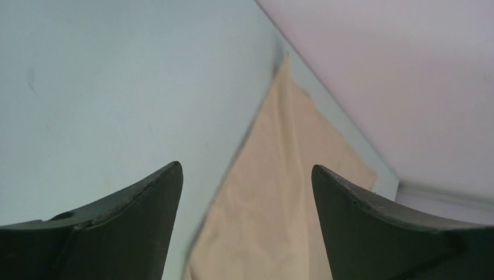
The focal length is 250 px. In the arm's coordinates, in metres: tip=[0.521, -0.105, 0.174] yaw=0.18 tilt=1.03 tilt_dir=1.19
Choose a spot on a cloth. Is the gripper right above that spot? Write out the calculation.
Cloth: at (260, 243)
Going straight down, the gripper lands at: (149, 150)
Error right in the picture ≈ 0.169 m
Error up in the picture ≈ -0.159 m
Picture right, in the arm's axes = (cos(yaw), sin(yaw)) = (cos(0.18), sin(0.18)) = (0.984, 0.179)
Picture up, in the arm's axes = (-sin(yaw), cos(yaw)) = (-0.179, 0.984)
Move = error right × picture right + error up × picture up = 0.169 × (0.984, 0.179) + (-0.159) × (-0.179, 0.984) = (0.195, -0.126) m
New position = tip + move = (0.521, -0.105) + (0.195, -0.126) = (0.716, -0.231) m
Length of the move = √(0.195² + (-0.126)²) = 0.232 m
Lined up (within 0.02 m)? 0.232 ≥ 0.02, so no
